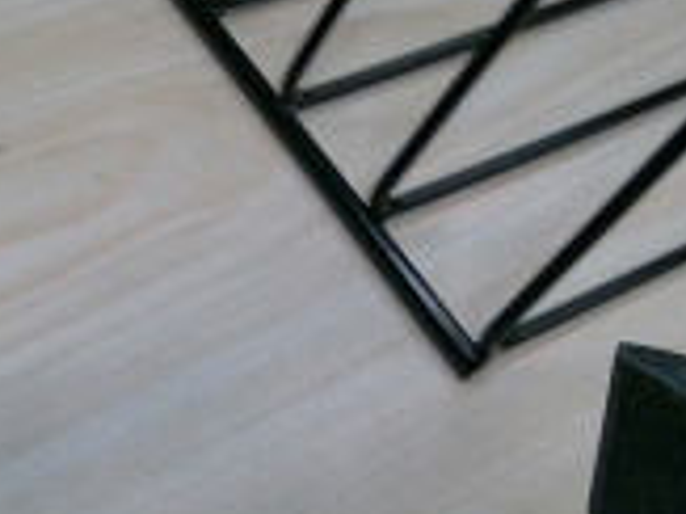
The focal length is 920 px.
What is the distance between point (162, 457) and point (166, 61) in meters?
0.090

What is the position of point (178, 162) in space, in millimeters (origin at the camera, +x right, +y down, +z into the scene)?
(-32, -18, 178)

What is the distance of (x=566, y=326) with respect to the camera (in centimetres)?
17.1

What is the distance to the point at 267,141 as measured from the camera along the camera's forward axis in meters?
0.185

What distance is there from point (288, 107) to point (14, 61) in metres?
0.058

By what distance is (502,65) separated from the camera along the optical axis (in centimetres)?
21.0

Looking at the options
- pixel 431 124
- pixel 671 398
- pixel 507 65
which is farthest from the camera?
pixel 507 65

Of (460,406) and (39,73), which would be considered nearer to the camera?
(460,406)

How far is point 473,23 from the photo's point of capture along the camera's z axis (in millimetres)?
217

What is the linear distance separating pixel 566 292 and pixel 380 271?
3.4 cm

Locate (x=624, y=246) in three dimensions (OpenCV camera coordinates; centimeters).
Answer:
(5.2, -0.1, 18.5)

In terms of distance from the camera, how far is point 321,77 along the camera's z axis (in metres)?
0.200

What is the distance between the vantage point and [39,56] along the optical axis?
0.189m

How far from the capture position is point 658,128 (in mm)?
206

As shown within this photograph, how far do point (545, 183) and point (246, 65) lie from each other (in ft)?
0.211

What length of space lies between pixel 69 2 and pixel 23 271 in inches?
2.87

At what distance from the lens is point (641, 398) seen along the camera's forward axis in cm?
9.8

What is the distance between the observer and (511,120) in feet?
0.658

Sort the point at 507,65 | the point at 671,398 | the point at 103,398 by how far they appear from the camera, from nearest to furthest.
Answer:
the point at 671,398
the point at 103,398
the point at 507,65

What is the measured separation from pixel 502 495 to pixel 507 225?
2.21 inches

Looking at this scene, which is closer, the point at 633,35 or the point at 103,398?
the point at 103,398

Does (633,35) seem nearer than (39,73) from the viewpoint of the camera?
No

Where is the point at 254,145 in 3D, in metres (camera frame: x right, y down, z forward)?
(-0.018, -0.022, 0.184)
